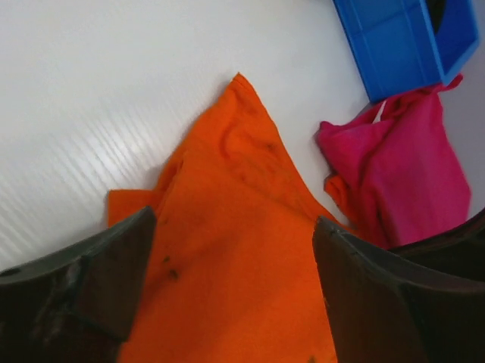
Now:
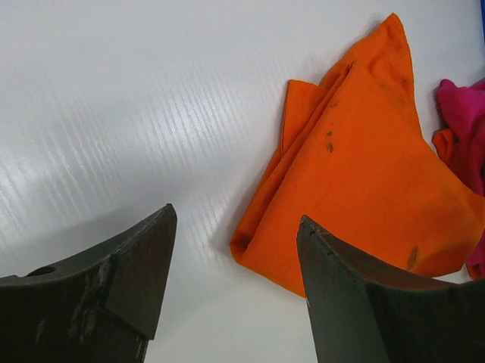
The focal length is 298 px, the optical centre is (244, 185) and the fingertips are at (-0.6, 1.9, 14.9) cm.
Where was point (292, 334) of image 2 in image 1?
out of view
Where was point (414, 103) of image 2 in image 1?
[290, 163]
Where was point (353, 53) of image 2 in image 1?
[194, 133]
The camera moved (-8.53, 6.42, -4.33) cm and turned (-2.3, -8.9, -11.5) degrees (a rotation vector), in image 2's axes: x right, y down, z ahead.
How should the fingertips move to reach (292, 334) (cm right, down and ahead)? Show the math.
In image 1: out of view, so can't triangulate
Estimated depth: about 24.5 cm
Right of the camera: about 4.0 cm
Down from the camera: about 12.5 cm
From the fingertips = (right, down, depth) - fingertips = (4.0, 12.5, 24.5) - (-0.6, 1.9, 14.9) = (4.6, 10.6, 9.6) cm
Is that point where the fingertips would close? no
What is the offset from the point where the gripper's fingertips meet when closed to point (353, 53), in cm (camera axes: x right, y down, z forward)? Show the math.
In image 1: (194, 133)
Lens distortion: small
Corrected for the turn = (194, 133) rotated by (2.3, 8.9, 11.5) degrees = (253, 117)
Disparity in x = 253 - 353 = -100 px
Pixels from centre = 253 - 244 = 9 px
Depth = (focal length * move right - pixels from centre * move ahead) / disparity = (298 * (-8.53) - 9 * (-4.33)) / (-100) = (-2541.94 - (-38.97)) / (-100) = -2502.97 / (-100) = 25.0 cm
Right of the camera: about 9.3 cm
Down from the camera: about -11.2 cm
From the fingertips = (right, down, depth) - fingertips = (9.3, -11.2, 25.0) - (-0.6, 1.9, 14.9) = (9.9, -13.1, 10.1) cm
Is that point where the fingertips would close? no
